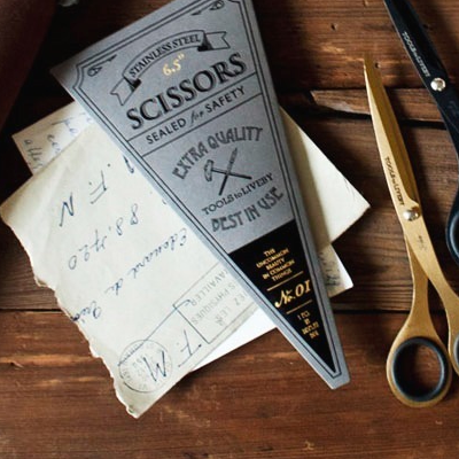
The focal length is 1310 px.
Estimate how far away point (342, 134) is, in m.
0.611
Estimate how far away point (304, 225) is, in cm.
59.8
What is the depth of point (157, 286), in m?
0.605
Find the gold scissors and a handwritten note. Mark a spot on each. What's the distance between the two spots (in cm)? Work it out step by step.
Gold scissors: pixel (427, 277), depth ≈ 60.3 cm
Handwritten note: pixel (146, 255), depth ≈ 60.4 cm
Gap across the image ≈ 13.0 cm
Depth gap = 60.4 - 60.3 = 0.1 cm
Total distance = √(gap across the image² + depth gap²) = √(13.0² + 0.1²) = 13.0 cm
